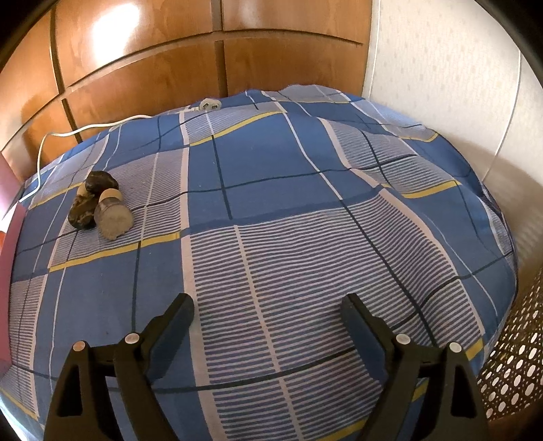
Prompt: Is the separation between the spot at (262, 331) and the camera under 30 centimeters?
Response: Yes

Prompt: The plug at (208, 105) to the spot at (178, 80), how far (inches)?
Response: 6.1 inches

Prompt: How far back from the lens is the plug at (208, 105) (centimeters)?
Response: 29.4 centimeters

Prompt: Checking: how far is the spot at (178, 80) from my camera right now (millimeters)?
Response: 329 millimeters

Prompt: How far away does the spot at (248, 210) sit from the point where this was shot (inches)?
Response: 6.5 inches

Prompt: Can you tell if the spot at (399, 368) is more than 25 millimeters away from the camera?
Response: Yes

